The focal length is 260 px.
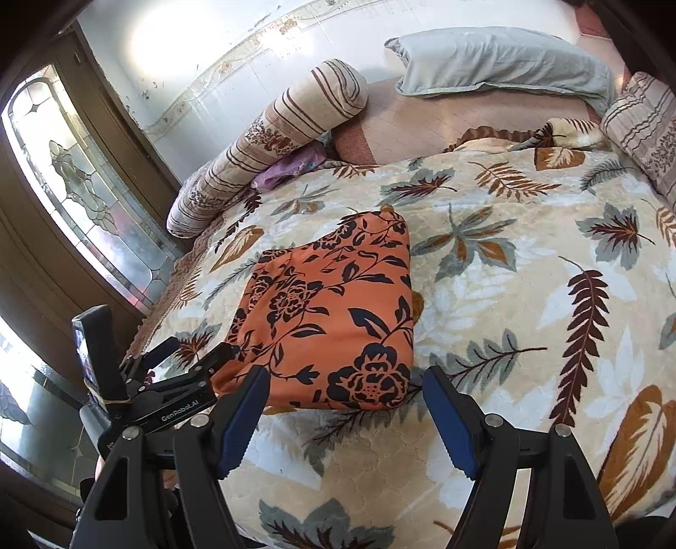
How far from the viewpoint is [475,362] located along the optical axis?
0.220 m

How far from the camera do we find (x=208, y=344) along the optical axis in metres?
0.392

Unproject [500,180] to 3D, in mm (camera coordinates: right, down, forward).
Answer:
(282, -208, 368)

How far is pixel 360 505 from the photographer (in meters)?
0.171

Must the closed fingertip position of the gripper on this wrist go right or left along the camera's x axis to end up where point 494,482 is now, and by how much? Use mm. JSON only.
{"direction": "right", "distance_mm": 39}

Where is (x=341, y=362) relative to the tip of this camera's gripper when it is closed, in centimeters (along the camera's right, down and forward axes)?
(-0.2, 2.0, 9.4)

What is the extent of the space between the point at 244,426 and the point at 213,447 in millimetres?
18

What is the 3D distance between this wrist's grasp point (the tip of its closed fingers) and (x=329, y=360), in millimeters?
102

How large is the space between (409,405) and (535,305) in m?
0.174

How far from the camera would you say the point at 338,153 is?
0.638 metres

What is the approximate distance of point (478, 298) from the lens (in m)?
0.265

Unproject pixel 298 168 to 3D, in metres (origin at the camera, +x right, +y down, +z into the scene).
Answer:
(-0.115, -0.331, 0.605)

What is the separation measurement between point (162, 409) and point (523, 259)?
1.325 feet

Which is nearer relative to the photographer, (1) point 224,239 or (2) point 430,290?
(2) point 430,290

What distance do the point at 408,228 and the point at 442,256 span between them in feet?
0.278

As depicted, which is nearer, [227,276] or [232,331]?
[232,331]

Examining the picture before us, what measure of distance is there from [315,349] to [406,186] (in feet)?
1.274

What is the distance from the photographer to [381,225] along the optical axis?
1.176 feet

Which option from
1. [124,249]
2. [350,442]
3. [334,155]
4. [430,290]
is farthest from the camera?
[124,249]

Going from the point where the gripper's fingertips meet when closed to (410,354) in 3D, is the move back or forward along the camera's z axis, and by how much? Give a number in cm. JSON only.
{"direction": "forward", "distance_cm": 9.6}

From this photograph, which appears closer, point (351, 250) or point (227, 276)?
point (351, 250)

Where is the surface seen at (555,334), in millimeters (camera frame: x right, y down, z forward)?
(214, 37, 195)

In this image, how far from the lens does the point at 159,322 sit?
53.1 cm

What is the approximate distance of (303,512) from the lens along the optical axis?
181 millimetres

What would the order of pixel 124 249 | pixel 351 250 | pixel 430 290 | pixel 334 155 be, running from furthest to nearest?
pixel 124 249 > pixel 334 155 > pixel 351 250 > pixel 430 290

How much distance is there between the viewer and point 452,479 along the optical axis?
6.20 inches

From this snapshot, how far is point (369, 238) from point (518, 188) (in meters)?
0.282
